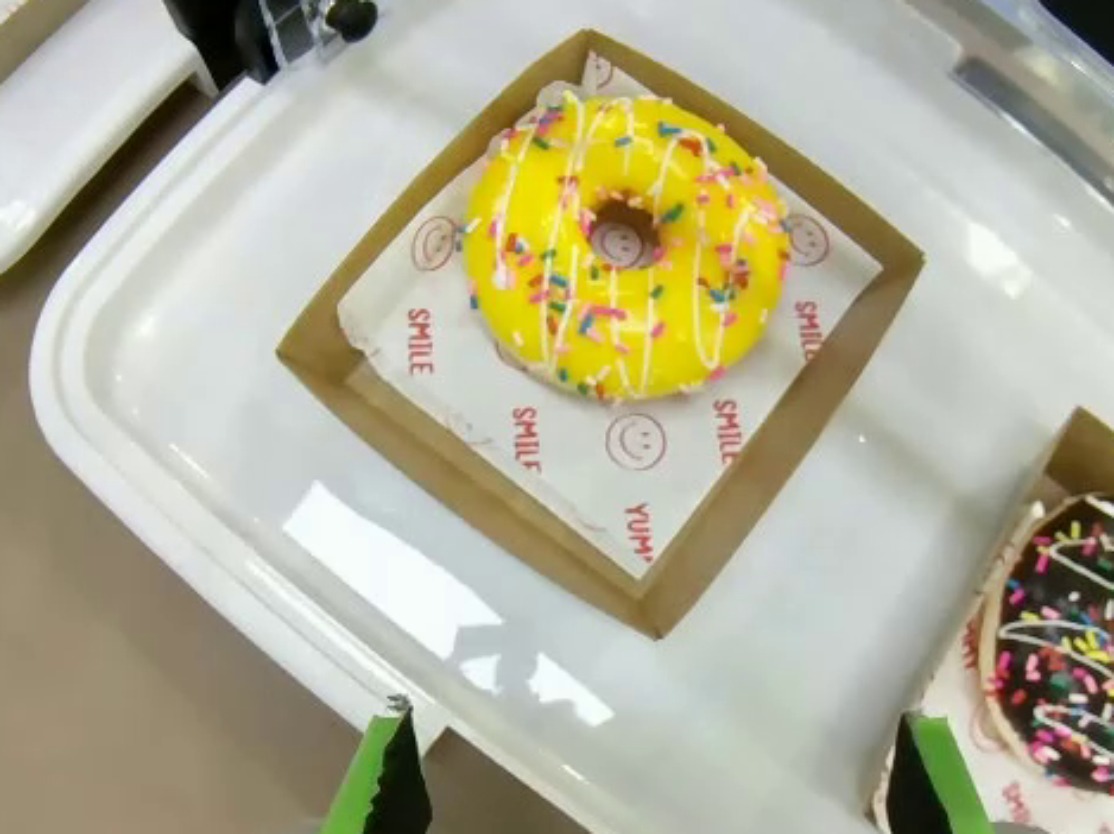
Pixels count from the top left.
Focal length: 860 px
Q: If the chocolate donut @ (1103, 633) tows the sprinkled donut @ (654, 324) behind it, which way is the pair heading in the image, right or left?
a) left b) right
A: b) right
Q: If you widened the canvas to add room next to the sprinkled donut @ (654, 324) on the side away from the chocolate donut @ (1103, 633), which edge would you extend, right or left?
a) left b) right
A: a) left
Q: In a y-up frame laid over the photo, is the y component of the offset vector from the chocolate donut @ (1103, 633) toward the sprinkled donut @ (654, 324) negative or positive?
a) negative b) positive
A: b) positive
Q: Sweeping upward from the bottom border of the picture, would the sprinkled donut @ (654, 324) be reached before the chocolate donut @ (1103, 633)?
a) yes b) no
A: b) no
